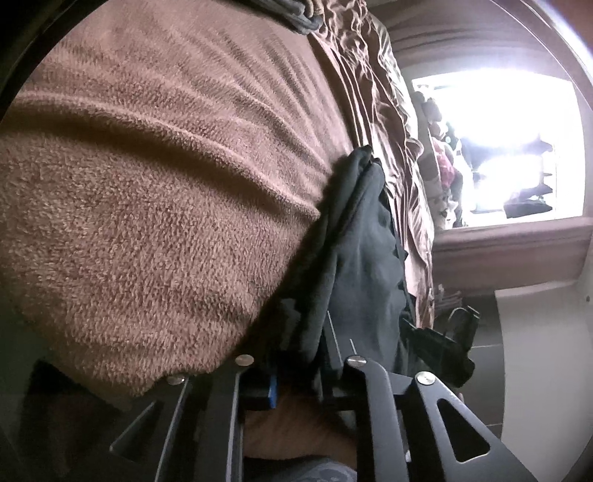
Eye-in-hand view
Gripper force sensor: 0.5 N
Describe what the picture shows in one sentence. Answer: A wide-angle view shows black gripper fingers near a dark piece of fabric on a brown fuzzy blanket, with a bright window in the background.
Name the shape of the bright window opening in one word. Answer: Rectangular
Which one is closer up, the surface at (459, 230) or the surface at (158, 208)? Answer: The surface at (158, 208).
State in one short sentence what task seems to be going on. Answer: The gripper seems to be handling a piece of dark clothing or cloth.
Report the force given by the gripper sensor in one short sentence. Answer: The gripper force sensor reads 0.5 N.
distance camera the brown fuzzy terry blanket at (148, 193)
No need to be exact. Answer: 0.06 m.
